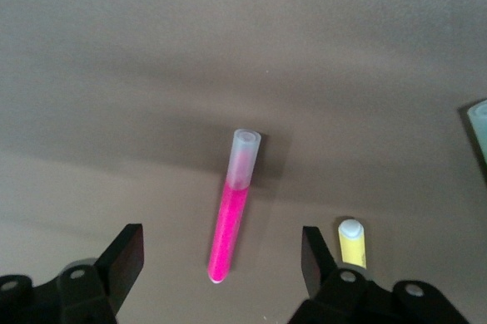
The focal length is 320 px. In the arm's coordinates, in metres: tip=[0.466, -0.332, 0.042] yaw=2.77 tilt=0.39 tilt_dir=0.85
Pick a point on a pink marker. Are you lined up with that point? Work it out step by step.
Pink marker: at (232, 216)
Spot straight below the gripper: (234, 197)
Offset right in the image ≈ -0.002 m
Offset up in the image ≈ -0.017 m
Image right, in the arm's axes = (cos(yaw), sin(yaw)) = (cos(2.77), sin(2.77)) = (-0.932, 0.363)
Image up, in the arm's axes = (-sin(yaw), cos(yaw)) = (-0.363, -0.932)
Move = offset right × image right + offset up × image up = -0.002 × (-0.932, 0.363) + (-0.017) × (-0.363, -0.932) = (0.008, 0.015) m
Target = tip + move = (0.466, -0.332) + (0.008, 0.015) = (0.474, -0.317) m
Distance to move = √(0.008² + 0.015²) = 0.017 m
Lined up (within 0.02 m)? 0.017 < 0.02, so yes
